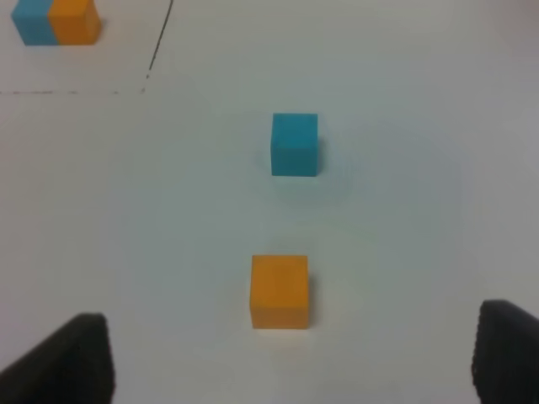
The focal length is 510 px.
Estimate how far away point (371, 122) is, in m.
0.452
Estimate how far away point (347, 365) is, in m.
0.322
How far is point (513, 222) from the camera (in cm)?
39.1
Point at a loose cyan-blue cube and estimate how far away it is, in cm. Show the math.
Pixel: (295, 144)
Endpoints: (294, 114), (294, 176)
Span in pixels = 176 - 114 = 62 px
True span ≈ 4.9 cm
Distance from the camera = focal length × true span / span in pixels = 510 × 4.9 / 62 = 40.3 cm
